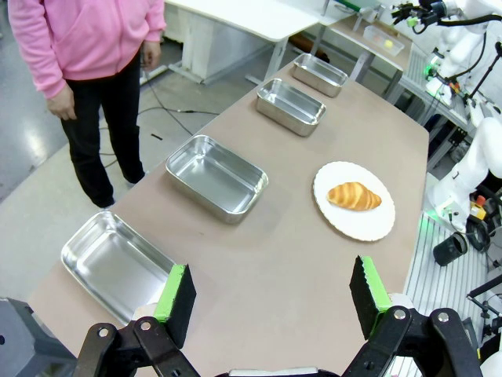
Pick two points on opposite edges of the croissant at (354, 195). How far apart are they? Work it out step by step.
Actual size: about 6.4 cm
Endpoints: (354, 182), (354, 210)
Size in the image = 210 - 182 = 28 px
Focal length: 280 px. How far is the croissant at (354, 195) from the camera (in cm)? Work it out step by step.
Depth = focal length * actual size / size in the image = 280 * 6.4 / 28 = 64.0 cm
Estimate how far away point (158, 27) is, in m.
0.821
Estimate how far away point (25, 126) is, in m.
1.557
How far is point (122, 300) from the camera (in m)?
0.415
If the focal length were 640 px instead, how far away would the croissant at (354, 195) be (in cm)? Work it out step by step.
Depth = focal length * actual size / size in the image = 640 * 6.4 / 28 = 146.3 cm
